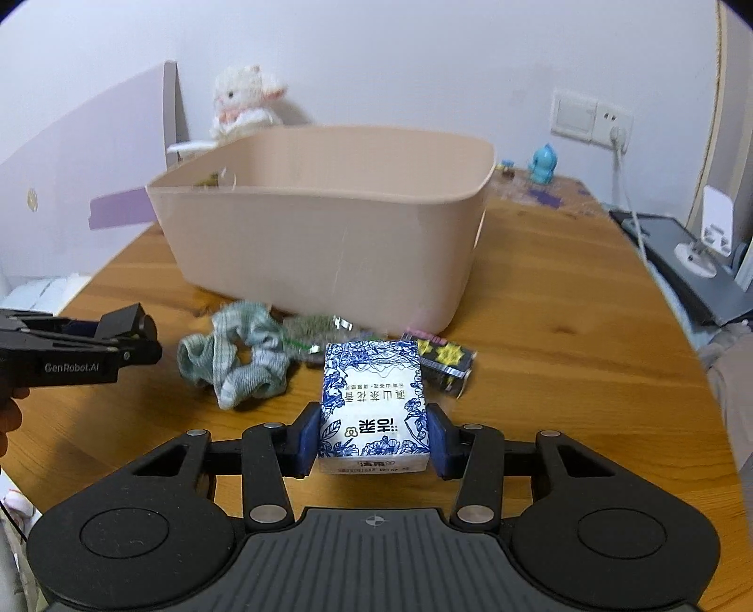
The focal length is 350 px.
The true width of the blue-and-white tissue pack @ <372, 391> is 41 mm.
